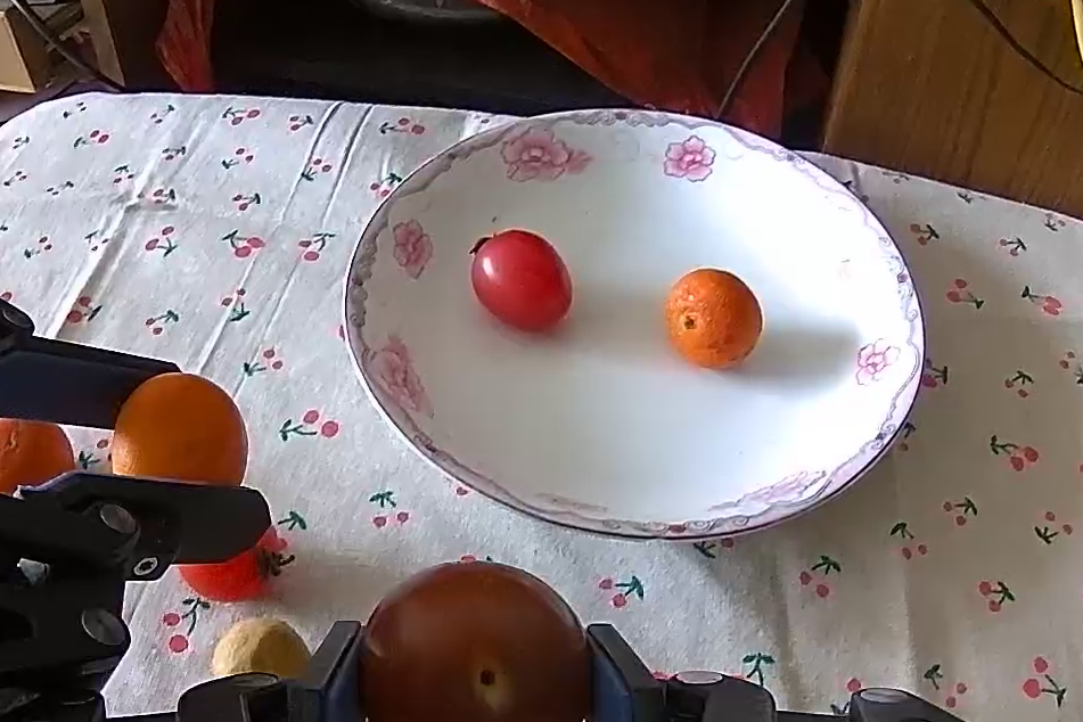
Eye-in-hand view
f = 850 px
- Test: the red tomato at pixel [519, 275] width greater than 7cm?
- nope
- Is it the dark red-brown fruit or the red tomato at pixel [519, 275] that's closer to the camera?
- the dark red-brown fruit
